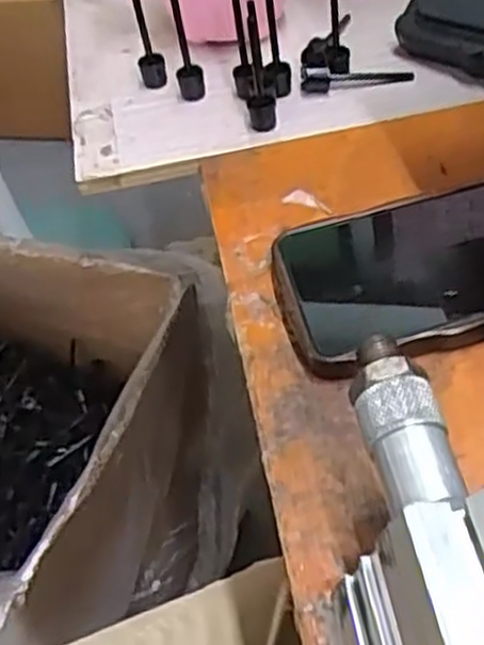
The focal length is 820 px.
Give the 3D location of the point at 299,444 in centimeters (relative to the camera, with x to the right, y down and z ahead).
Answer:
(2.2, 4.5, 31.2)

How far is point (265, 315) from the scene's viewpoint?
1.163 feet

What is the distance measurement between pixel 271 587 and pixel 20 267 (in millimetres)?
455

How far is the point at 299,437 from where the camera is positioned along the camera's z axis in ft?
1.029

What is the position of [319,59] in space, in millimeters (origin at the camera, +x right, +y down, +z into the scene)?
(44, -149, 454)

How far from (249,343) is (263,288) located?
31mm

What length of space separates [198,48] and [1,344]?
0.601m

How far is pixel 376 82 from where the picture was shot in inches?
17.70

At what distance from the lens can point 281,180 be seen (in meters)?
0.408

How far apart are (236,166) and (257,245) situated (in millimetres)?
61

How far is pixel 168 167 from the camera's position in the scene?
1.420ft

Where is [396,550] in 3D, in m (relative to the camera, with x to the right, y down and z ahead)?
(0.035, 0.051, 0.188)

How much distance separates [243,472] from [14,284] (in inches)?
12.06

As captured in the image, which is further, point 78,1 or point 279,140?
point 78,1

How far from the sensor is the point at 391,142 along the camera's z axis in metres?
0.410

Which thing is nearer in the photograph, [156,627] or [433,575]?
[433,575]

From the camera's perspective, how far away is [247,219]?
15.48 inches

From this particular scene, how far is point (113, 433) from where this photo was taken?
647 millimetres

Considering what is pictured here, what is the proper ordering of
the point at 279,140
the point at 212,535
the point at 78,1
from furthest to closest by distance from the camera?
the point at 212,535, the point at 78,1, the point at 279,140

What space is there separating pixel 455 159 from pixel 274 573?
0.859 ft

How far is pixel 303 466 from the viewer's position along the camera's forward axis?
30.4 cm

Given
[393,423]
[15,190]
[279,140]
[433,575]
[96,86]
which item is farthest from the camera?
[15,190]

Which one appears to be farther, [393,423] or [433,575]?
[393,423]
